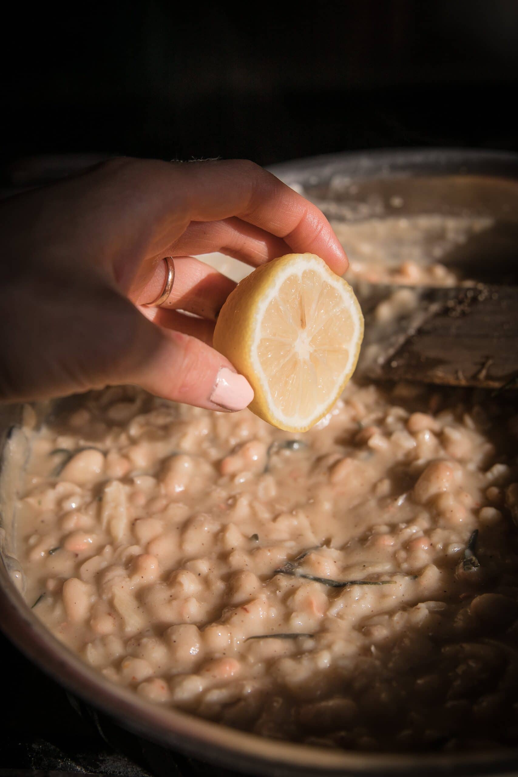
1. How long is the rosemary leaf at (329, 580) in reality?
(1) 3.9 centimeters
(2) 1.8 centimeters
(1)
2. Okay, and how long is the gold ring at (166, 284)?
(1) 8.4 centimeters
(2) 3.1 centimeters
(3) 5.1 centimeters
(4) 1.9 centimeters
(4)
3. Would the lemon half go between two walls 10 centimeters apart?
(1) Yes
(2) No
(1)
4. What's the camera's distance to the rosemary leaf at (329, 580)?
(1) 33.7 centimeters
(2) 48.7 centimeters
(1)
